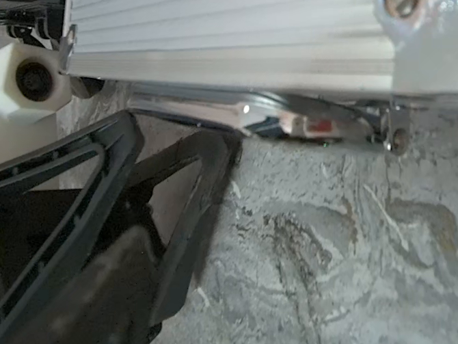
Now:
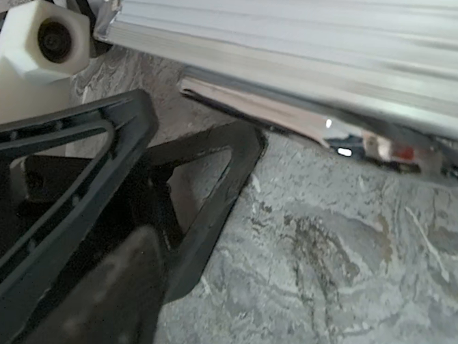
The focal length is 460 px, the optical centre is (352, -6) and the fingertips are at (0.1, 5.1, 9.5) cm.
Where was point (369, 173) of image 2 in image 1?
[329, 159]
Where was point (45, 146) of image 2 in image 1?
[45, 176]
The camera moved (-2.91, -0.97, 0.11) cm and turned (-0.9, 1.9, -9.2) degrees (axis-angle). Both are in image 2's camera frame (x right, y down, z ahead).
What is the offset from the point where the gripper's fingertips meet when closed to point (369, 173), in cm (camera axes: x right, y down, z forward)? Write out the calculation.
In image 1: (329, 159)
Lens distortion: small
Without the rotation = (329, 159) rotated by (0.9, -1.9, 9.2) degrees = (288, 144)
Disparity in x = 288 − 369 = -81 px
Pixels from centre = 288 − 352 = -64 px
Depth = (focal length × move right − pixels from centre × move ahead) / disparity = (460 × (-2.91) − (-64) × 0.11) / (-81) = (-1338.6 − (-7.04)) / (-81) = -1331.56 / (-81) = 16.4 cm
Right of the camera ≈ 0.6 cm
Down from the camera ≈ 6.0 cm
Offset = (right, down, depth) − fingertips = (0.6, 6.0, 16.4) − (0.1, 5.1, 9.5) = (0.5, 0.9, 6.9) cm
Would closing now pinch that exact spot? no
